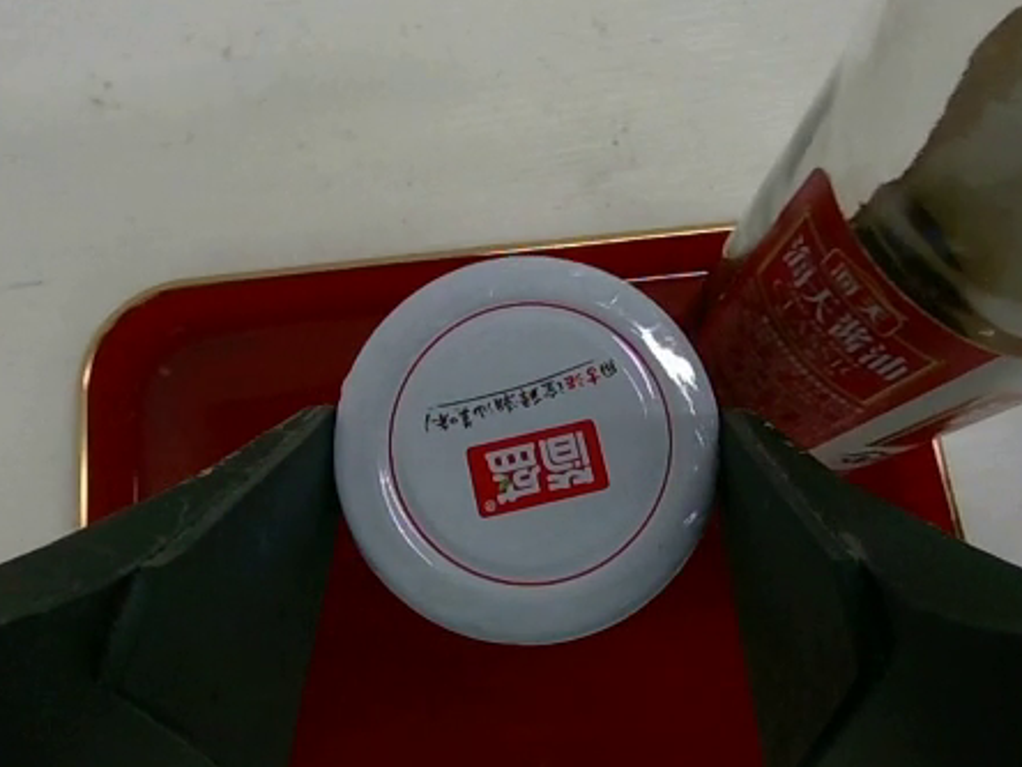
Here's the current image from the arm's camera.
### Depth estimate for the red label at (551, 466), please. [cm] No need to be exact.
14 cm

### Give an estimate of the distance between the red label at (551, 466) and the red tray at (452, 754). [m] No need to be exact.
0.14 m

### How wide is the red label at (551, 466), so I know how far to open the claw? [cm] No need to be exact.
1 cm

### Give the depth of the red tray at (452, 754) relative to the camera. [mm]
242 mm

